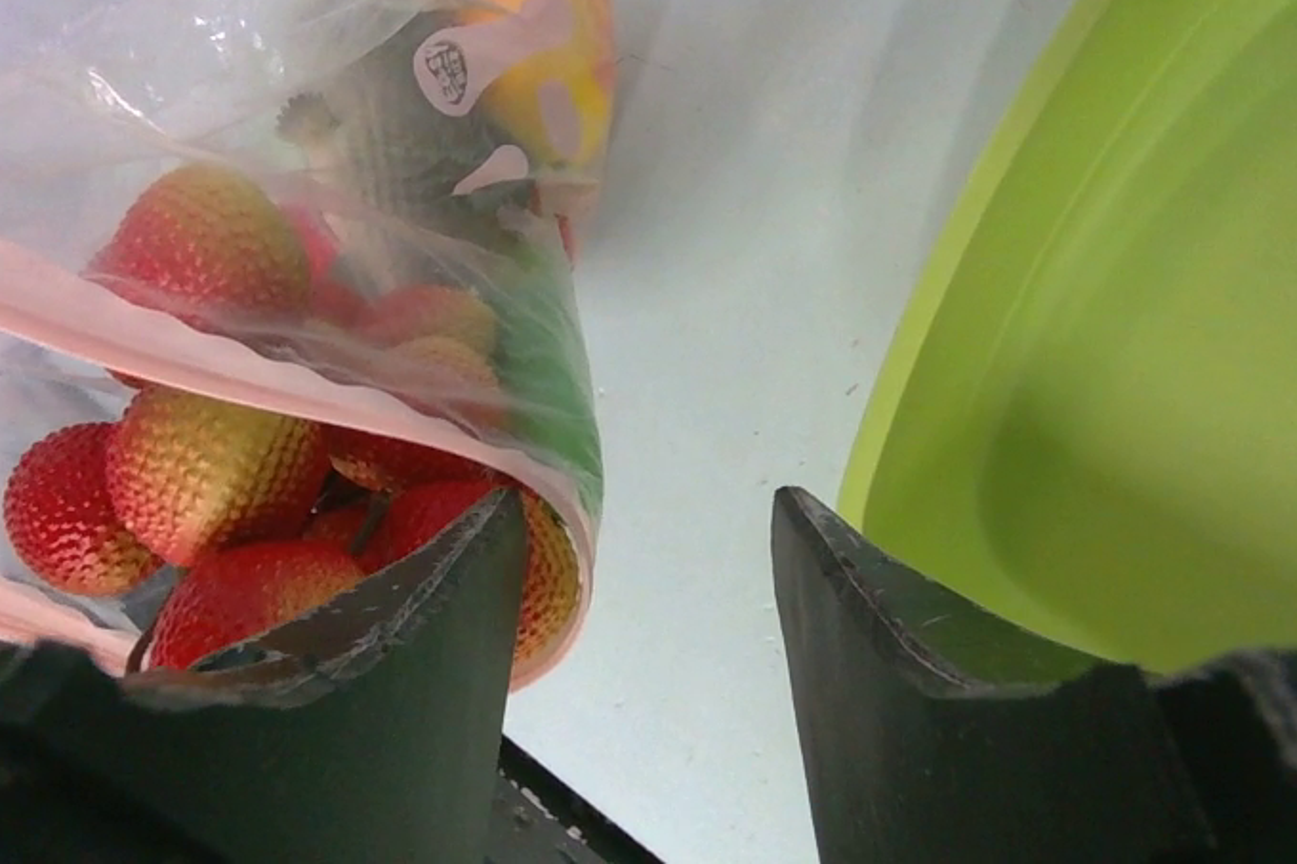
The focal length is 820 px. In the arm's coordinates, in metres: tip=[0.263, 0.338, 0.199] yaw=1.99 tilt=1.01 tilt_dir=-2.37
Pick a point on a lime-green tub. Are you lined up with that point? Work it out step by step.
Lime-green tub: at (1152, 464)
Where the gripper would land if lowered vertically: (885, 470)
Offset right in the picture: about 0.086 m
Offset up in the picture: about 0.003 m
Picture right, in the arm's axes = (cos(yaw), sin(yaw)) = (cos(1.99), sin(1.99)) = (-0.407, 0.913)
Picture up, in the arm's axes = (-sin(yaw), cos(yaw)) = (-0.913, -0.407)
Move = offset right * picture right + offset up * picture up = 0.086 * (-0.407, 0.913) + 0.003 * (-0.913, -0.407) = (-0.038, 0.077) m
Target = tip + move = (0.263, 0.338) + (-0.038, 0.077) = (0.225, 0.415) m
Distance to move = sqrt((-0.038)^2 + 0.077^2) = 0.086 m
Lined up (within 0.02 m)? 0.086 >= 0.02, so no
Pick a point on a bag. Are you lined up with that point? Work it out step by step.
Bag: at (203, 281)
Where the gripper would land if lowered vertically: (885, 470)
Offset right in the picture: about -0.069 m
Offset up in the picture: about 0.041 m
Picture right, in the arm's axes = (cos(yaw), sin(yaw)) = (cos(1.99), sin(1.99)) = (-0.407, 0.913)
Picture up, in the arm's axes = (-sin(yaw), cos(yaw)) = (-0.913, -0.407)
Move = offset right * picture right + offset up * picture up = -0.069 * (-0.407, 0.913) + 0.041 * (-0.913, -0.407) = (-0.009, -0.080) m
Target = tip + move = (0.263, 0.338) + (-0.009, -0.080) = (0.254, 0.258) m
Distance to move = sqrt((-0.009)^2 + (-0.080)^2) = 0.081 m
Lined up (within 0.02 m)? 0.081 >= 0.02, so no
